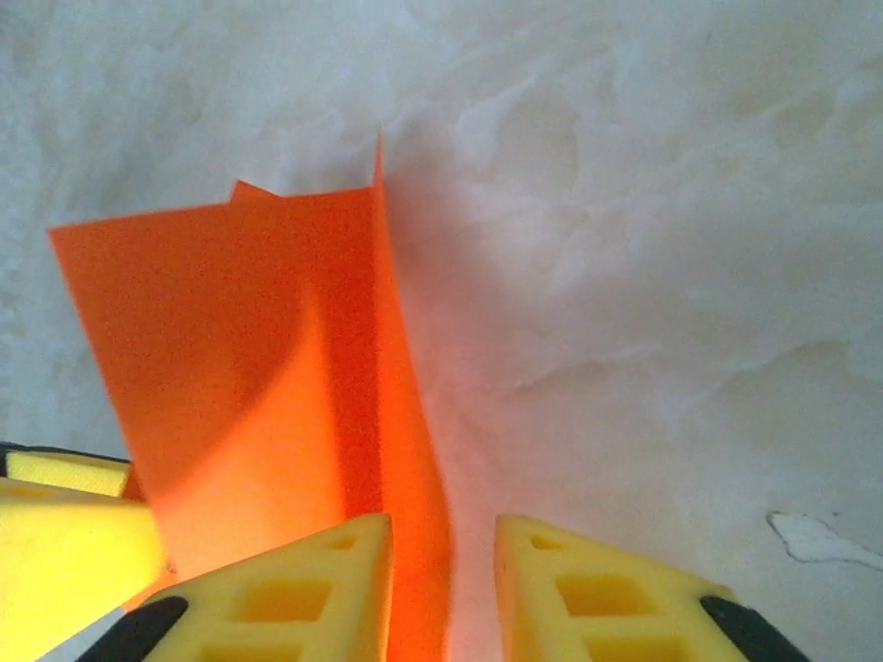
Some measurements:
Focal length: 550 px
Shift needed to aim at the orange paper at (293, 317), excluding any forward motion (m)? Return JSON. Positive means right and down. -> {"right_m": -0.033, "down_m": -0.024}
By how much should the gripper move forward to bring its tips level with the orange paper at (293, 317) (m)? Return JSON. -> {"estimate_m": 0.042}
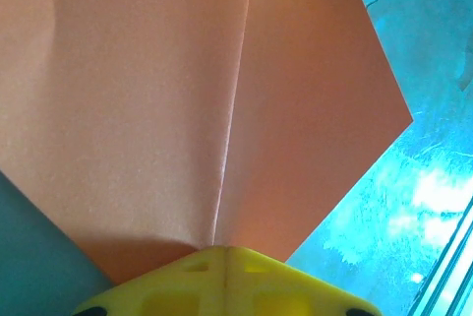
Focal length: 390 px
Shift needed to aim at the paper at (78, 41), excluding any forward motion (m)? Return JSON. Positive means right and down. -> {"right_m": -0.025, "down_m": -0.056}
